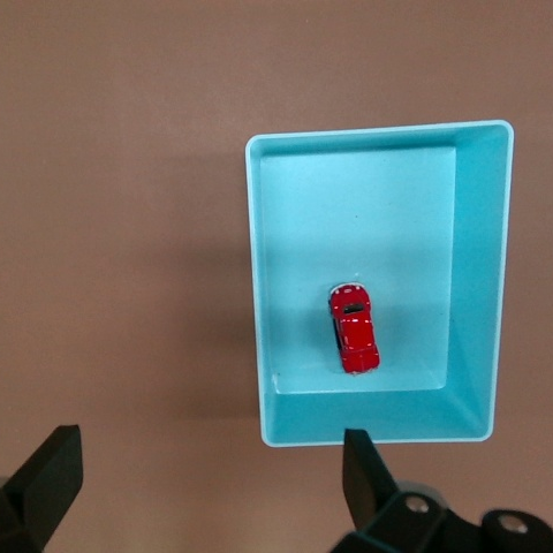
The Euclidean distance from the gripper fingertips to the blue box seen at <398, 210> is 42.0 cm.
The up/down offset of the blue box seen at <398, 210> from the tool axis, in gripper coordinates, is 9.7 cm up.
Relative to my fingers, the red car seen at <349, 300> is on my right.
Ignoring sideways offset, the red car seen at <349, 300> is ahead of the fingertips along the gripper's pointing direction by 34.8 cm.
